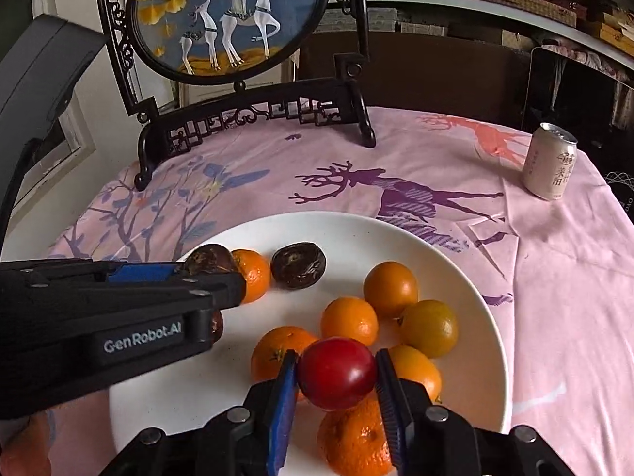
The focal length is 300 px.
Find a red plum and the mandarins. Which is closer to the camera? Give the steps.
Red plum: pixel (336, 371), depth ≈ 10.3 cm
Mandarins: pixel (356, 436), depth ≈ 12.6 cm
Comparison: 10.3 < 12.6
Closer to the camera: red plum
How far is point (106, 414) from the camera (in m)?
0.17
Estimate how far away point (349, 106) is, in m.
0.42
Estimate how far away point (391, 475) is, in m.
0.14
